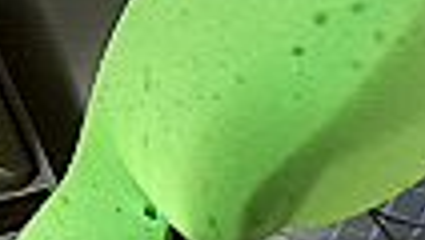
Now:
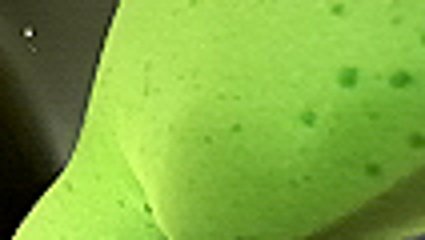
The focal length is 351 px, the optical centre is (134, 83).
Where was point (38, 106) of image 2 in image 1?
[55, 31]
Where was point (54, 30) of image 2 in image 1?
out of view
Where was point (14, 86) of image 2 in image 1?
[40, 17]
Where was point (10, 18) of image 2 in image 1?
out of view
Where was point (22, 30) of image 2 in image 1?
out of view
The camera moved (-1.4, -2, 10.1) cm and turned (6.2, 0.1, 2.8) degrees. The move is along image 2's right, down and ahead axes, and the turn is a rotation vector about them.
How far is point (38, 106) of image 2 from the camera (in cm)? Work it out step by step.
Same point in image 1: (55, 31)
Lens distortion: small
With the camera's turn undone = (55, 31) rotated by (-6.2, -0.1, -2.8) degrees = (54, 73)
Shift in y = 73 - 106 = -33 px
Pixels from centre = 73 - 83 = -10 px
Depth = (focal length × move down - pixels from centre × move ahead) / shift = (351 × (-2) - (-10) × 10.1) / (-33) = (-702 - (-101)) / (-33) = -601 / (-33) = 18.2 cm
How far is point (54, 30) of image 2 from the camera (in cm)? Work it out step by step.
Same point in image 1: out of view, so can't triangulate
Depth ≈ 19.3 cm
